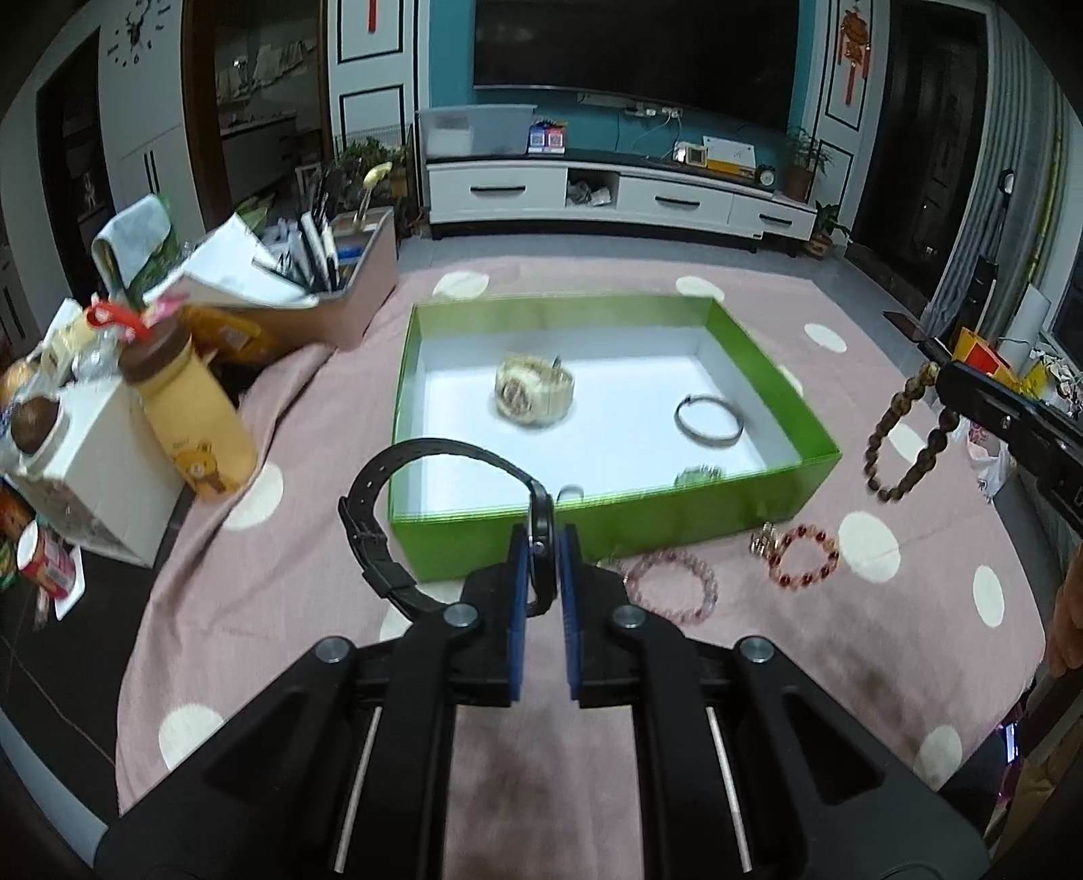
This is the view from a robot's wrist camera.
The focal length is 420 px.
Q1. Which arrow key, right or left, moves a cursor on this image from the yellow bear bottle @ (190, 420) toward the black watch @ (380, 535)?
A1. Right.

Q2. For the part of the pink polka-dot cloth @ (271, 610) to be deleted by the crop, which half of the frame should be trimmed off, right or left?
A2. Left.

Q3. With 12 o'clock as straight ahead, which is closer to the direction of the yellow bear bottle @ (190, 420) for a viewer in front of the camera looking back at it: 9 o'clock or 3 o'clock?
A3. 3 o'clock.

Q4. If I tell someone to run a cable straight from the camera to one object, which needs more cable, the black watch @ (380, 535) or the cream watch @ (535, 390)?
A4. The cream watch.

